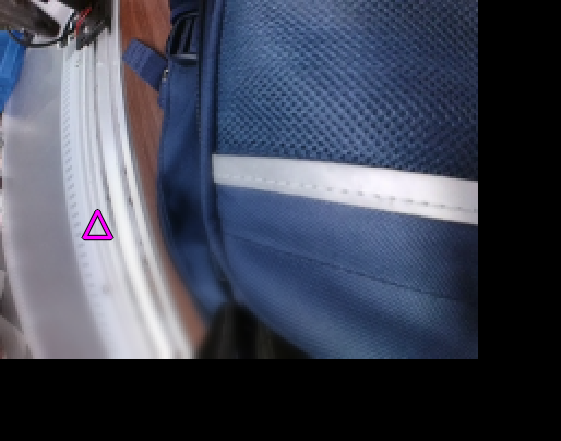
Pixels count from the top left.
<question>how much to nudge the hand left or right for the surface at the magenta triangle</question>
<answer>Left: 14.5 centimetres</answer>
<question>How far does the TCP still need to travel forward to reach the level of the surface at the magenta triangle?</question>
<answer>11.8 centimetres</answer>
